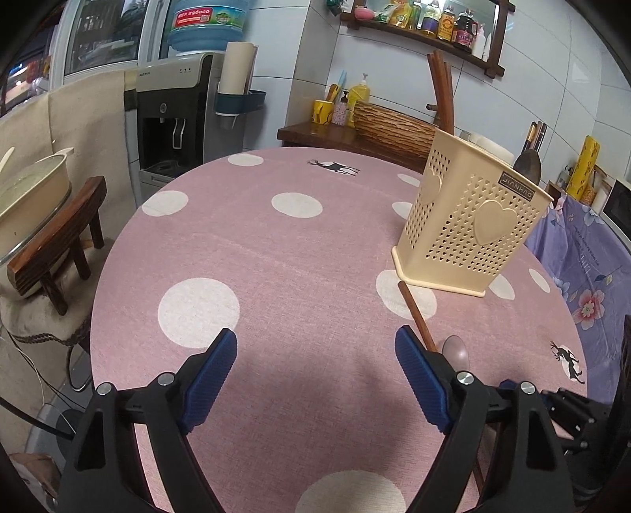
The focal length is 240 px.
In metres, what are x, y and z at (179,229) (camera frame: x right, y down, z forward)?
(-0.155, -0.040, 0.241)

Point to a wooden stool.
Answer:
(59, 236)

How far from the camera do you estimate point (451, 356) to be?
0.17m

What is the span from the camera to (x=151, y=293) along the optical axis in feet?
0.57

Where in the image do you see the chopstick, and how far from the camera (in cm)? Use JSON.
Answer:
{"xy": [414, 312], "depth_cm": 21.1}

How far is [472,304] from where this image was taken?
0.788 feet

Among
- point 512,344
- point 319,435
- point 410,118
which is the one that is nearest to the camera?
point 319,435

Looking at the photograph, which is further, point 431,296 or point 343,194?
point 343,194

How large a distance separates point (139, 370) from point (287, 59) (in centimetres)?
89.4

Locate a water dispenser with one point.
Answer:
(174,115)

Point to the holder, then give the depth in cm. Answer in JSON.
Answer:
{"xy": [469, 221], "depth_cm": 18.7}

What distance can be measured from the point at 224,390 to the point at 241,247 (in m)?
0.14

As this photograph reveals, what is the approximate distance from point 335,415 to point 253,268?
0.15 meters

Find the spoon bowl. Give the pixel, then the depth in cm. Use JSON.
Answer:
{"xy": [454, 349], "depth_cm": 17.3}

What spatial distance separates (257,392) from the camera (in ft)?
0.45

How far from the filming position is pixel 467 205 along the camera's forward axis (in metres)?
0.18

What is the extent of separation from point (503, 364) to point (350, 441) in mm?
183

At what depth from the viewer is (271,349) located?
0.16 metres

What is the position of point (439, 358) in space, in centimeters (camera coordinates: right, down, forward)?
(5.0, 3.8, 8.3)

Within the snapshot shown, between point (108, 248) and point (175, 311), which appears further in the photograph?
point (108, 248)

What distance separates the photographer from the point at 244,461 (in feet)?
0.33

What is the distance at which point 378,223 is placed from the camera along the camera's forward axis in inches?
12.85
